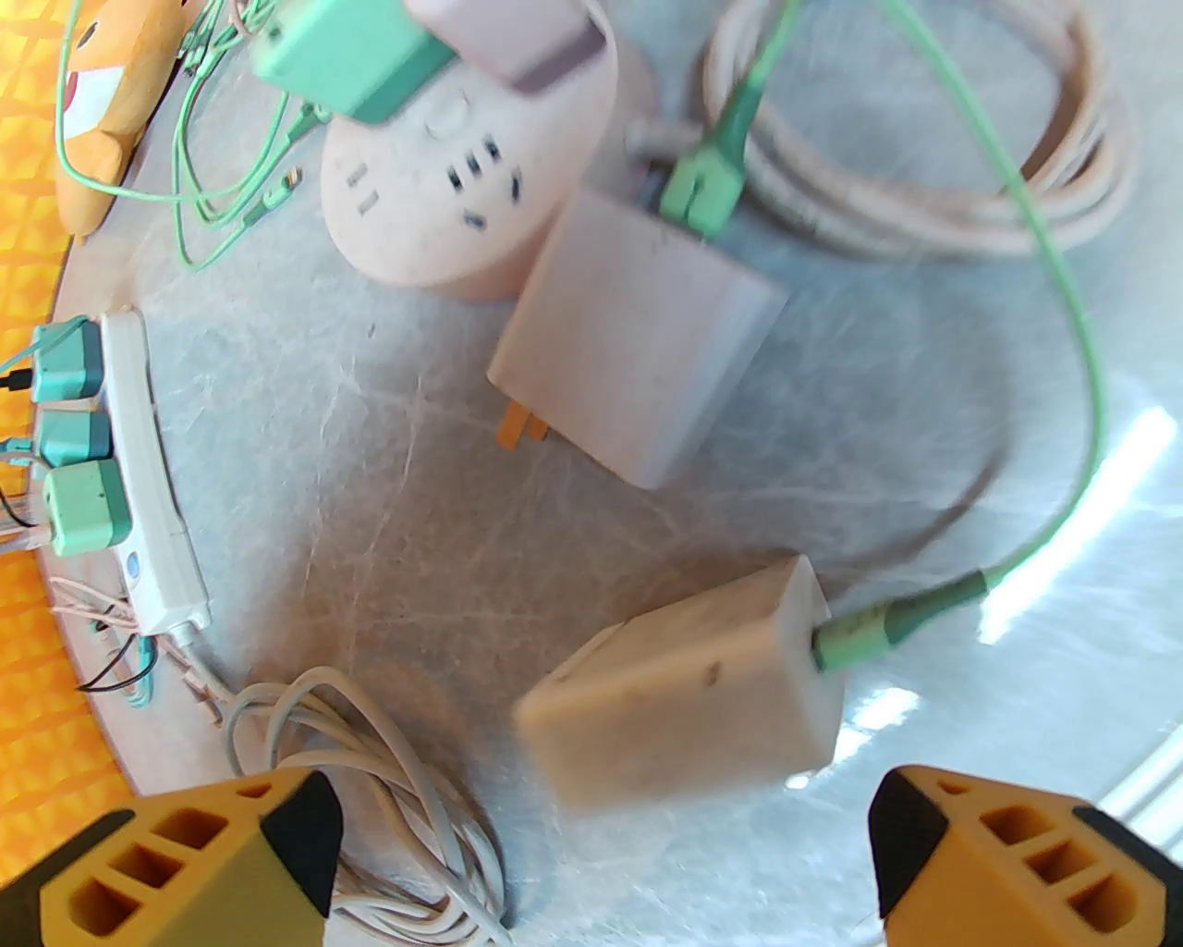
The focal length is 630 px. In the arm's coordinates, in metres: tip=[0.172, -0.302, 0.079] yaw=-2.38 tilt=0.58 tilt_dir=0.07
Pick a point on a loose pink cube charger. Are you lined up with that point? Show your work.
Loose pink cube charger: at (684, 684)
Where the gripper would land: (576, 756)
Offset right in the image ≈ 0.018 m
Offset up in the image ≈ 0.017 m
Image right, in the arm's axes = (cos(yaw), sin(yaw)) = (cos(-2.38), sin(-2.38)) = (-0.724, -0.690)
Image up, in the arm's axes = (-sin(yaw), cos(yaw)) = (0.690, -0.724)
Move = offset right × image right + offset up × image up = 0.018 × (-0.724, -0.690) + 0.017 × (0.690, -0.724) = (-0.001, -0.025) m
Target = tip + move = (0.172, -0.302) + (-0.001, -0.025) = (0.171, -0.327) m
Length of the move = √((-0.001)² + (-0.025)²) = 0.025 m
Lined up (within 0.02 m)? 0.025 ≥ 0.02, so no
